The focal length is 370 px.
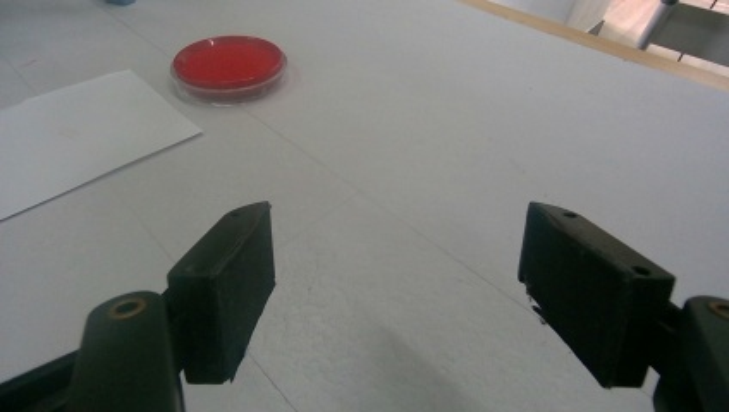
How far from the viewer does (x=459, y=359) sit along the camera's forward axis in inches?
5.49

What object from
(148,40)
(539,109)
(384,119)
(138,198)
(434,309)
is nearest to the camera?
(434,309)

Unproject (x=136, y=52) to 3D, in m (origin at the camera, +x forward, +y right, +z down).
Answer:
(0.292, -0.179, -0.122)

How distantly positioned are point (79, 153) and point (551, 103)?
0.308 m

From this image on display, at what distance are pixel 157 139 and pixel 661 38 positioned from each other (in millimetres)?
1726

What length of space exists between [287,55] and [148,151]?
0.468 ft

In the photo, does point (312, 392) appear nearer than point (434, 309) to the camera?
Yes

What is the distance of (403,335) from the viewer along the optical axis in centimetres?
14.5

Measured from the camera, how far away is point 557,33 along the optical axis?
419 millimetres

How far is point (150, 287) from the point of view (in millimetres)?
152

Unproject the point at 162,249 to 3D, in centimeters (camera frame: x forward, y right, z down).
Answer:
(16.5, -8.9, 1.9)

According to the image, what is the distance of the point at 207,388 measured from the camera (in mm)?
125

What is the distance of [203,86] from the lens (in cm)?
24.1

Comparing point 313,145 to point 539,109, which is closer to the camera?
point 313,145

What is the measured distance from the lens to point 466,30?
1.188 feet

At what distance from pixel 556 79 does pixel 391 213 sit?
0.211 meters

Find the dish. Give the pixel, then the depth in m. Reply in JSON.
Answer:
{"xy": [227, 64], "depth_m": 0.261}

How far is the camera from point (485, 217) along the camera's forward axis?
0.628ft
